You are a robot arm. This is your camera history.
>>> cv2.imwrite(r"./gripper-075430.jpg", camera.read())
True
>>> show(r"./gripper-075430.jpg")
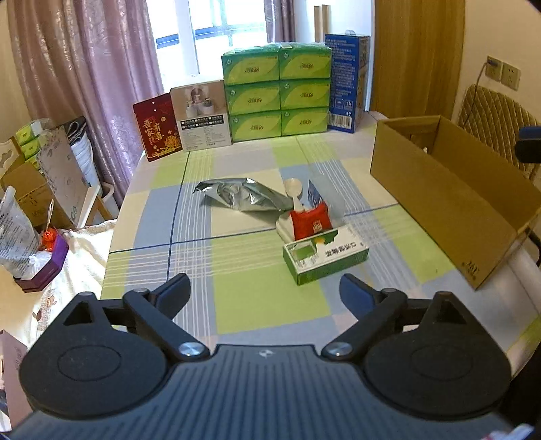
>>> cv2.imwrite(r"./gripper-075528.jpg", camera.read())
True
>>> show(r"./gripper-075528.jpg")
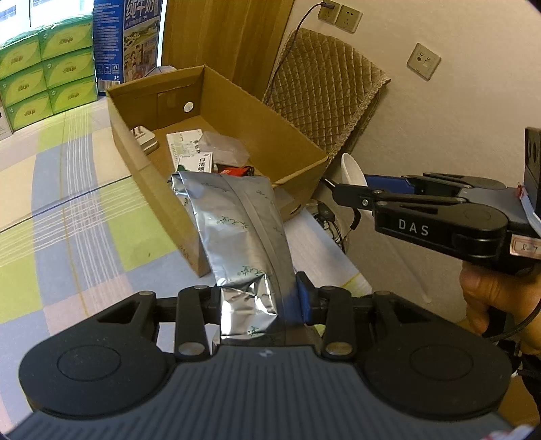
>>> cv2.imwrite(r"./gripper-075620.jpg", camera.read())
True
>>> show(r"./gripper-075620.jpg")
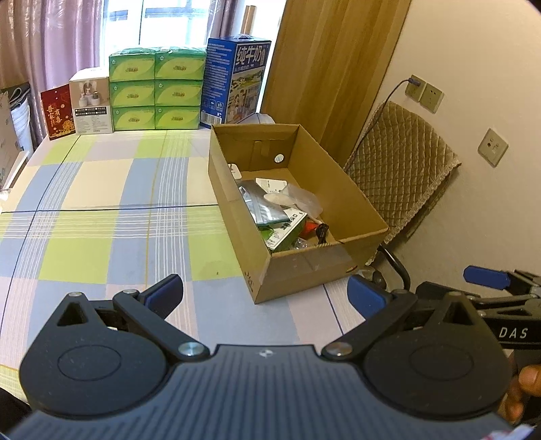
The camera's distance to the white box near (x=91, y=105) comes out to 543 millimeters.
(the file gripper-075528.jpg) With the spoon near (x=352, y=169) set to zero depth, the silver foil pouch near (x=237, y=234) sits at -100 millimeters.
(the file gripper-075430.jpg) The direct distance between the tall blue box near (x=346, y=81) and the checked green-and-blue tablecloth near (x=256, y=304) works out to 577 millimeters.
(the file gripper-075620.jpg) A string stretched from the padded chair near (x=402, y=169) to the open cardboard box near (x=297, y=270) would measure 682 millimeters.
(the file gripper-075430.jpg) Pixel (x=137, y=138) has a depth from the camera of 1448 millimeters.
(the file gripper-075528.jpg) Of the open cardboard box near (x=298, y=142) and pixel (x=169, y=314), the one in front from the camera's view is pixel (x=169, y=314).
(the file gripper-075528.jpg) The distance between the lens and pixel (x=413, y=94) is 598 millimeters.
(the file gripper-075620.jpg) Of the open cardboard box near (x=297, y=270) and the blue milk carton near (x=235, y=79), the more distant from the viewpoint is the blue milk carton.
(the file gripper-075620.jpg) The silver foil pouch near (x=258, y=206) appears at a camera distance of 425 millimeters.
